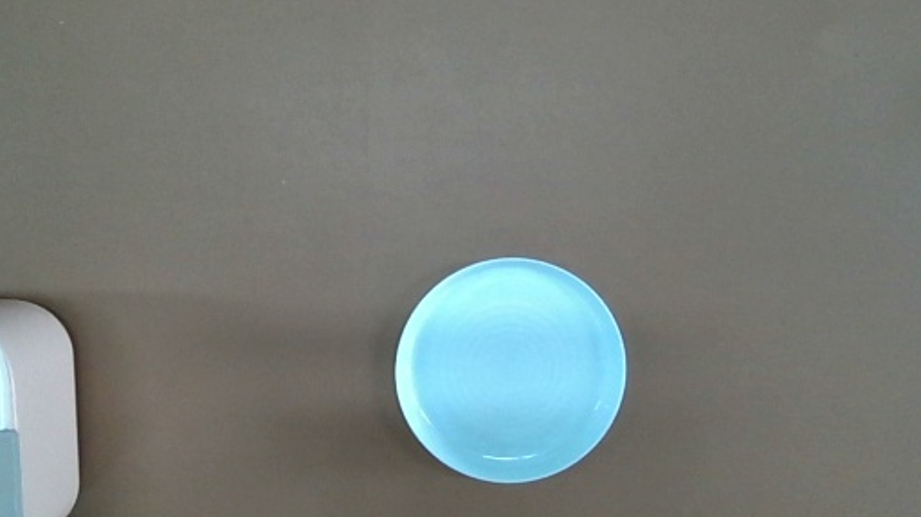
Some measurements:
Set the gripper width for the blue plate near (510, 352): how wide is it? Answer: Approx. 183 mm.
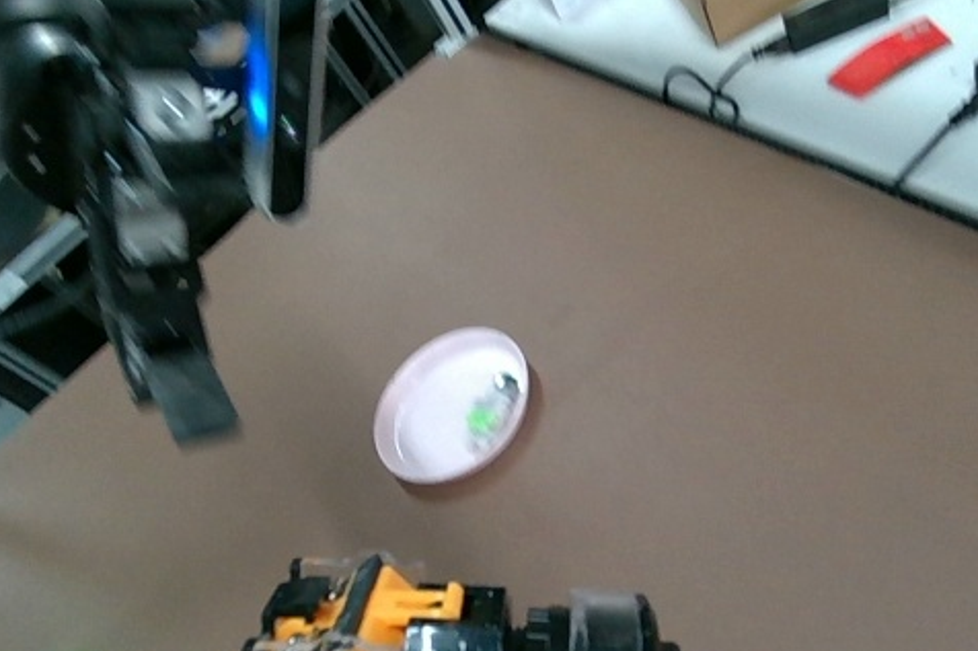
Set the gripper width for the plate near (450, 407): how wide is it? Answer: Approx. 180 mm.
